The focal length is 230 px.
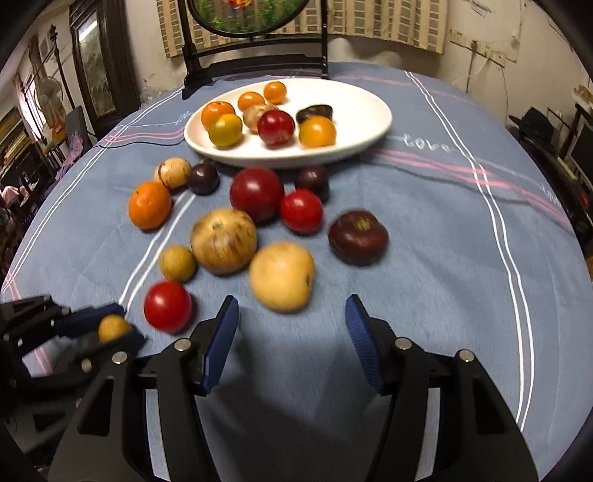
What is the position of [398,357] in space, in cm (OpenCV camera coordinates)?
(3.8, 4.2, 6.9)

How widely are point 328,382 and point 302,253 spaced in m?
0.073

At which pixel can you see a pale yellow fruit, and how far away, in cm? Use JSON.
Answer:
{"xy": [281, 275], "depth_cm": 11.6}

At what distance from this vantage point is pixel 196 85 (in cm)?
45.3

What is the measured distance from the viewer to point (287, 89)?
314 millimetres

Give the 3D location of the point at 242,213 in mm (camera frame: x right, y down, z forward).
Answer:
(-34, -19, 148)

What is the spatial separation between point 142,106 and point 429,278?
61.24 inches

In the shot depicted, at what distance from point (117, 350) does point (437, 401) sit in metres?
0.193

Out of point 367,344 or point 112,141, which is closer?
point 367,344

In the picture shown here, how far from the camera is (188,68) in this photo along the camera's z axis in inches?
16.09

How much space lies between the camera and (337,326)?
0.406 ft

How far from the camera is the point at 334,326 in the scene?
12.4 centimetres

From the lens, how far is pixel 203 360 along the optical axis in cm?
6.9

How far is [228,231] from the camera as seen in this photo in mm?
134

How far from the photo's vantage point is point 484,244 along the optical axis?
146 mm

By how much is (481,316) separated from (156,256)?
0.253 m

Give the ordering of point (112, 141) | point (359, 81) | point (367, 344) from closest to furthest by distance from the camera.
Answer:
point (367, 344), point (112, 141), point (359, 81)

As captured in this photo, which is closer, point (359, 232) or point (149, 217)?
point (359, 232)
